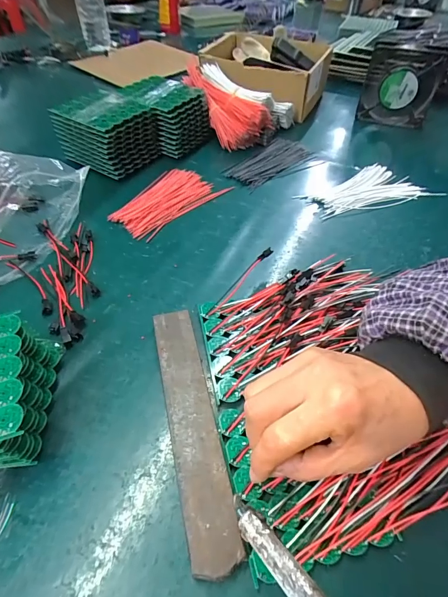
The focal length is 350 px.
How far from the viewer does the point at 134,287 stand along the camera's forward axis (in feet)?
1.234

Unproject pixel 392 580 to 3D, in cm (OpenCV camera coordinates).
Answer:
(10.3, 17.3, 21.2)

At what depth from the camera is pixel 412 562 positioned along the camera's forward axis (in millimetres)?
218

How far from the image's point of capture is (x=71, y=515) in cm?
23.2

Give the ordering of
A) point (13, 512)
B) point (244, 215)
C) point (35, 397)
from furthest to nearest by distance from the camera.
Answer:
point (244, 215)
point (35, 397)
point (13, 512)

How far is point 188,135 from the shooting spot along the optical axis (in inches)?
22.28

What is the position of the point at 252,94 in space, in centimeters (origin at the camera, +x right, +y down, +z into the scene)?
(5.0, -35.2, 60.1)

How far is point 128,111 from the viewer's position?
501mm

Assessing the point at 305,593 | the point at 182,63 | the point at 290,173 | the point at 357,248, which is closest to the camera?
the point at 305,593

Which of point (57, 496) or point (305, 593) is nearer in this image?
point (305, 593)

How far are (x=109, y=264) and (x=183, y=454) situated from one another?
0.239 metres

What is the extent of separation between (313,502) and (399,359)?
11.1 cm

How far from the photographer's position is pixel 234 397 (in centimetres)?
28.2

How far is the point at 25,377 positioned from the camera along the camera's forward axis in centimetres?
26.4

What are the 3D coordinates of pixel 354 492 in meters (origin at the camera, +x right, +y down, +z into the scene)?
(0.086, 0.129, 0.231)

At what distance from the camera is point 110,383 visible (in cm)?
29.8

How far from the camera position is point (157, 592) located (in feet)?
0.678

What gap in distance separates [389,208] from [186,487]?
0.437 meters

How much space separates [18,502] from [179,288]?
224 millimetres

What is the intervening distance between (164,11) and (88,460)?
5.142 ft

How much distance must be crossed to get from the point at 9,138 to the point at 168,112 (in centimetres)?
36.9

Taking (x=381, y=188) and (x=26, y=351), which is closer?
(x=26, y=351)

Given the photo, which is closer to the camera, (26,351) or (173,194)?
(26,351)
